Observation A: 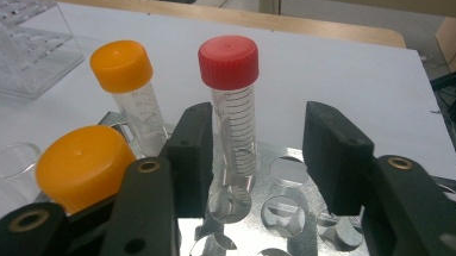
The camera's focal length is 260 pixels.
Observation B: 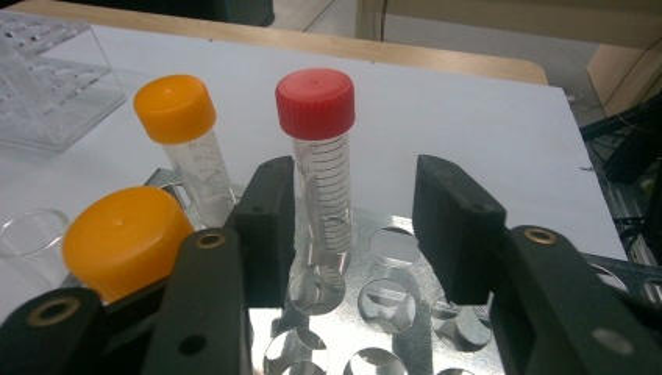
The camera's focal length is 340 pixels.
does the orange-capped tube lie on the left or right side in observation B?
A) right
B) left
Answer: B
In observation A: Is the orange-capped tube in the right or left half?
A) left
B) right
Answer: A
